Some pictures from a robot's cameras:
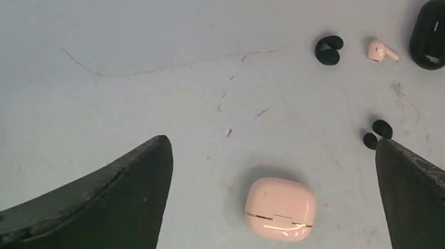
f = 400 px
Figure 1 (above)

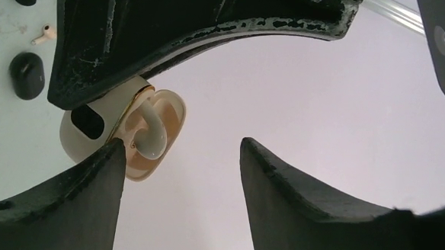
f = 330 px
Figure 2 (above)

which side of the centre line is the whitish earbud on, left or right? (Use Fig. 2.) left
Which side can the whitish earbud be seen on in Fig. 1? right
